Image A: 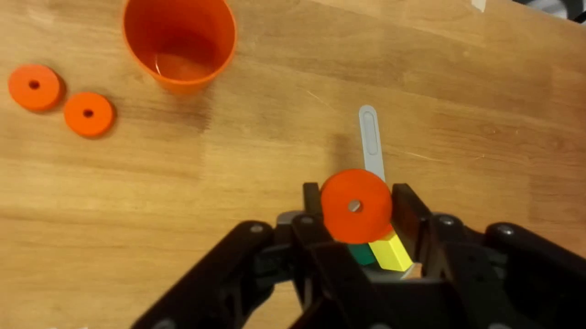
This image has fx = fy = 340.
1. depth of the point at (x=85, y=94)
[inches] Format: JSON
{"estimate_in": 11.1}
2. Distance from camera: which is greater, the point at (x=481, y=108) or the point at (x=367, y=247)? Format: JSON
{"estimate": "point at (x=481, y=108)"}
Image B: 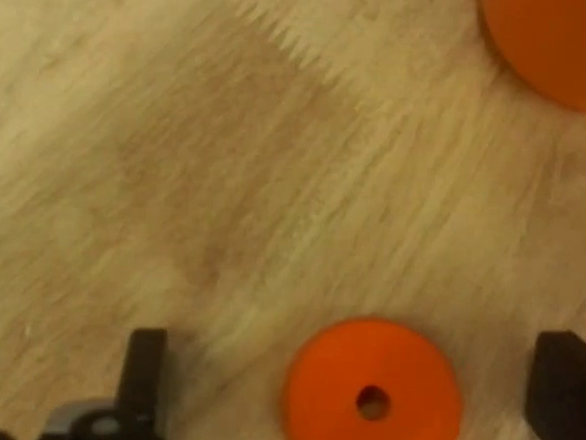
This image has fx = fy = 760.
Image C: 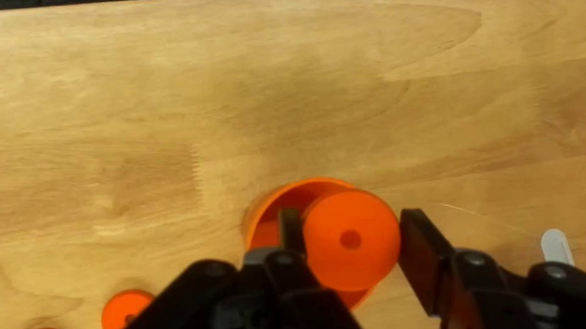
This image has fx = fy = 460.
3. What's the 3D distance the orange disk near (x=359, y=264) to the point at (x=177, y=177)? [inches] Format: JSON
{"estimate_in": 6.8}
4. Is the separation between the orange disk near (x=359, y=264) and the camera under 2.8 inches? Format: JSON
{"estimate": false}
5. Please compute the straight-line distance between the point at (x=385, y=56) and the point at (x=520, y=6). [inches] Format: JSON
{"estimate_in": 4.6}
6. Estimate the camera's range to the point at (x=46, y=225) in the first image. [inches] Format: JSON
{"estimate_in": 11.0}
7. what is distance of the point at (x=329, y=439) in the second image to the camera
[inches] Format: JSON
{"estimate_in": 6.0}
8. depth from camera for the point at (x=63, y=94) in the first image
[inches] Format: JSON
{"estimate_in": 11.1}
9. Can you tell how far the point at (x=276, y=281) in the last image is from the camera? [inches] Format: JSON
{"estimate_in": 4.5}
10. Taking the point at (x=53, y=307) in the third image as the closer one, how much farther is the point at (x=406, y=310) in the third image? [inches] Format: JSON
{"estimate_in": 2.5}
